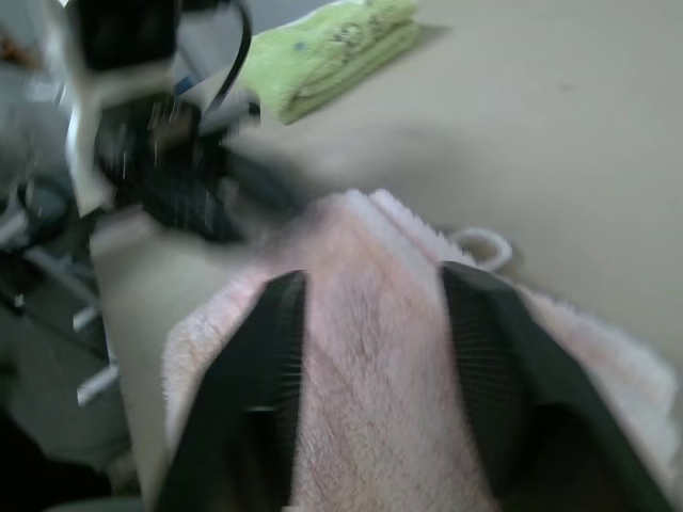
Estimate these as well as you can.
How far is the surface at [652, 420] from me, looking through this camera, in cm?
The range from the camera to the surface at [652, 420] is 10.8 centimetres.
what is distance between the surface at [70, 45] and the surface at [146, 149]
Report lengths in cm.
Going straight from the surface at [70, 45] to the surface at [146, 149] covers 4.4 centimetres.
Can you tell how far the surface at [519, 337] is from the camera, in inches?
The depth of the surface at [519, 337] is 2.6 inches.
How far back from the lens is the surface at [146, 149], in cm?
The range from the camera to the surface at [146, 149] is 17.6 centimetres.
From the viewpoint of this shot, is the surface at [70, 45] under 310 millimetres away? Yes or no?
yes
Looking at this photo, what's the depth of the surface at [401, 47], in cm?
In this image, the depth of the surface at [401, 47] is roughly 40.3 centimetres.
